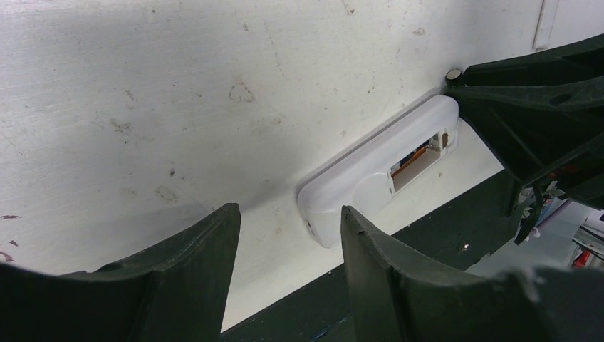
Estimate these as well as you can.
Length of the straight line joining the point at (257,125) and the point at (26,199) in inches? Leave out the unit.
4

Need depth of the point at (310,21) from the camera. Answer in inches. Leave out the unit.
6

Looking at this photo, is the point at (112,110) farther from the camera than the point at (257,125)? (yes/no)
No

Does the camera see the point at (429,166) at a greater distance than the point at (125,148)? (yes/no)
Yes

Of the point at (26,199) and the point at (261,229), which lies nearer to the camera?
point at (26,199)

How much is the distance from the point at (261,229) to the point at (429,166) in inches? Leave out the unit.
5

